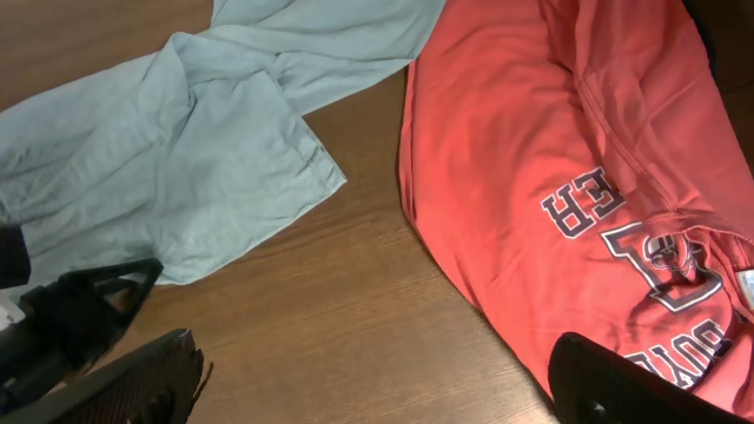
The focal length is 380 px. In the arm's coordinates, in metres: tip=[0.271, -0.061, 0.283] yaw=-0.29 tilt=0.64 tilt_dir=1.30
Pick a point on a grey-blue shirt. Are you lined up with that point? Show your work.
Grey-blue shirt: pixel (202, 165)
Where the gripper would land if lowered straight down: (379, 306)
Error right in the image ≈ -0.194 m
Error up in the image ≈ 0.147 m
Image right, in the arm's axes = (cos(yaw), sin(yaw)) = (cos(-0.29), sin(-0.29)) = (0.958, -0.286)
Image up, in the arm's axes = (-sin(yaw), cos(yaw)) = (0.286, 0.958)
Move = error right * image right + error up * image up = -0.194 * (0.958, -0.286) + 0.147 * (0.286, 0.958) = (-0.144, 0.196) m
New position = tip + move = (0.271, -0.061) + (-0.144, 0.196) = (0.127, 0.135) m
Length of the move = sqrt((-0.144)^2 + 0.196^2) = 0.243 m
Lined up (within 0.02 m)? 0.243 >= 0.02, so no
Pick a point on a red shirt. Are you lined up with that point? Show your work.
Red shirt: pixel (554, 153)
Where the gripper would land if lowered straight down: (379, 306)
Error right in the image ≈ 0.178 m
Error up in the image ≈ 0.153 m
Image right, in the arm's axes = (cos(yaw), sin(yaw)) = (cos(-0.29), sin(-0.29)) = (0.958, -0.286)
Image up, in the arm's axes = (-sin(yaw), cos(yaw)) = (0.286, 0.958)
Move = error right * image right + error up * image up = 0.178 * (0.958, -0.286) + 0.153 * (0.286, 0.958) = (0.214, 0.096) m
New position = tip + move = (0.271, -0.061) + (0.214, 0.096) = (0.485, 0.035) m
Length of the move = sqrt(0.214^2 + 0.096^2) = 0.235 m
Lined up (within 0.02 m)? 0.235 >= 0.02, so no
